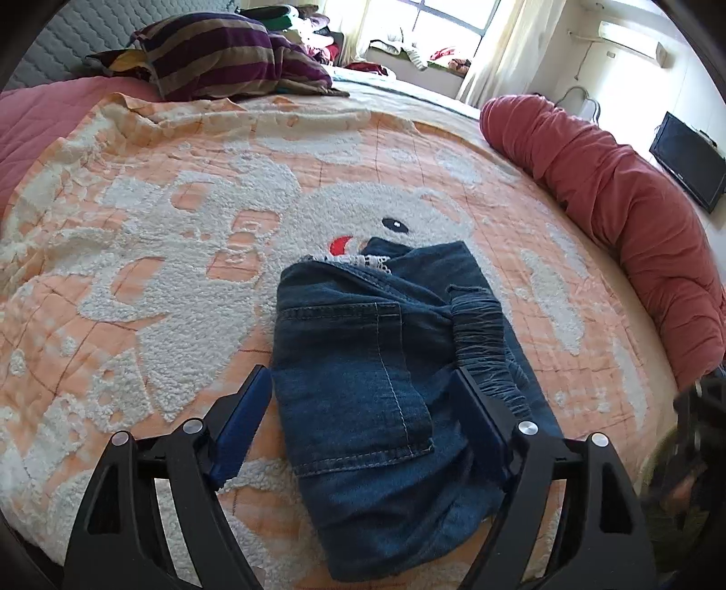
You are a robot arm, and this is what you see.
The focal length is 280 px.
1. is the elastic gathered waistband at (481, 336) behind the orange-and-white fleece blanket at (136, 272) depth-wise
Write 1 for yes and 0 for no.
0
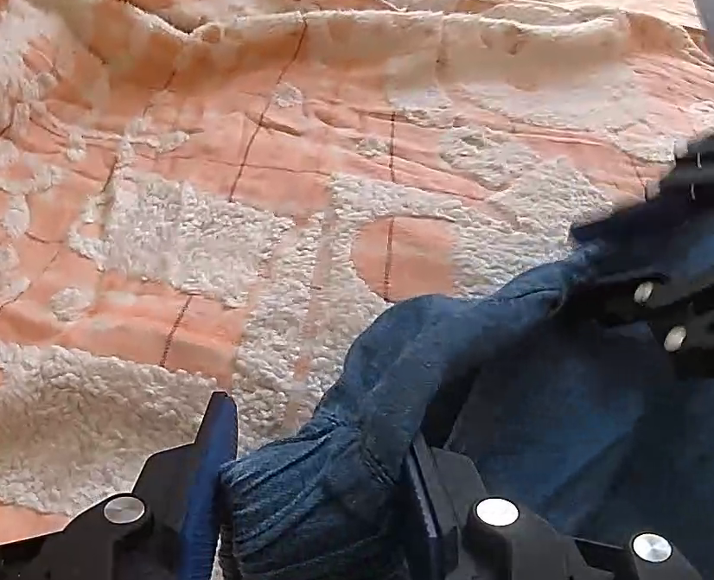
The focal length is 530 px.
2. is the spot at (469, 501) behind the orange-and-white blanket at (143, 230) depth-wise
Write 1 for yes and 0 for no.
0
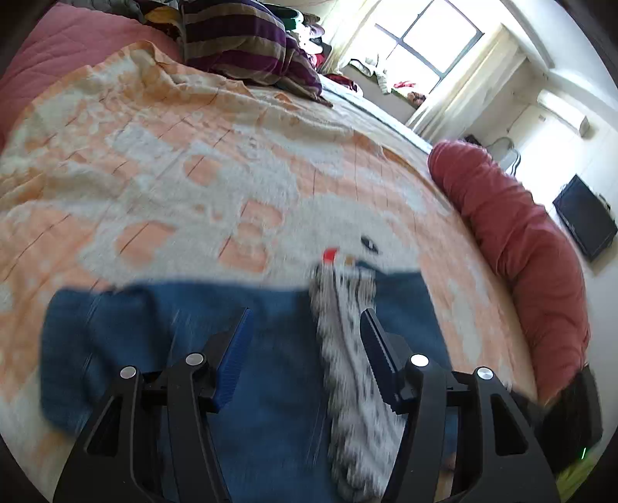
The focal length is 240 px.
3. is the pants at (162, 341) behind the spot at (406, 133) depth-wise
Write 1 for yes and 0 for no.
0
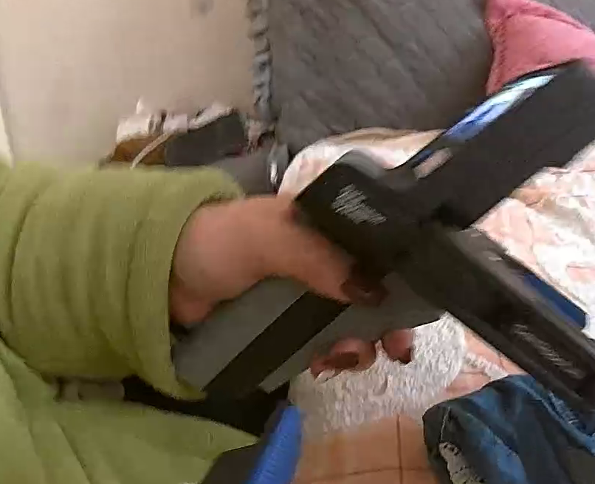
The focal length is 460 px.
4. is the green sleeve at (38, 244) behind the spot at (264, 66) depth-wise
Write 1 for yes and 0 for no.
0
